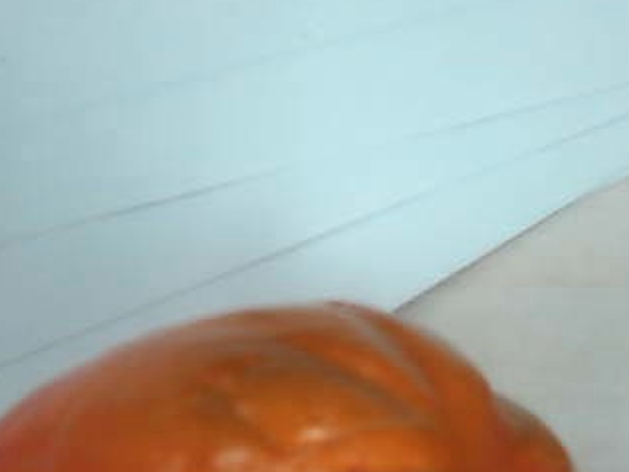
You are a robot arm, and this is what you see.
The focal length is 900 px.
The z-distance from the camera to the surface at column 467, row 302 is 14.9 cm.
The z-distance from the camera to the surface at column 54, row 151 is 15.9 cm.
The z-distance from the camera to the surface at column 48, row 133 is 15.9 cm.
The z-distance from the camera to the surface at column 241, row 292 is 15.1 cm.
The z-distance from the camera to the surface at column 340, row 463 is 7.8 cm.
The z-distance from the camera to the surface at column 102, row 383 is 8.7 cm.
